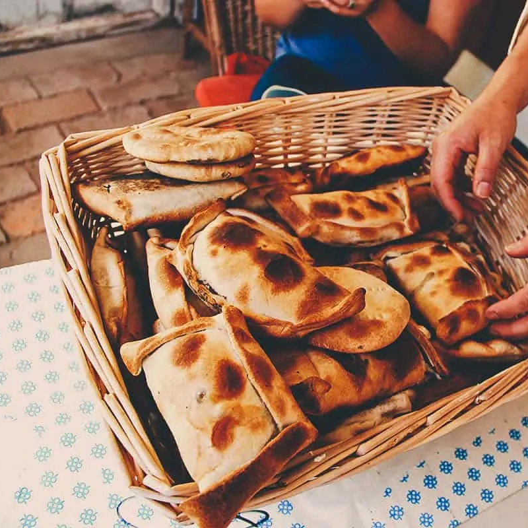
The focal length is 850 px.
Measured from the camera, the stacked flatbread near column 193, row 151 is seventy-eight centimetres away.
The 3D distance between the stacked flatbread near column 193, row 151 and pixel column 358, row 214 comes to seventeen centimetres.
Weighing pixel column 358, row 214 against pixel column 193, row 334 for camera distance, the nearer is pixel column 193, row 334.
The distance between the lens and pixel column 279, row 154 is ninety-five centimetres.
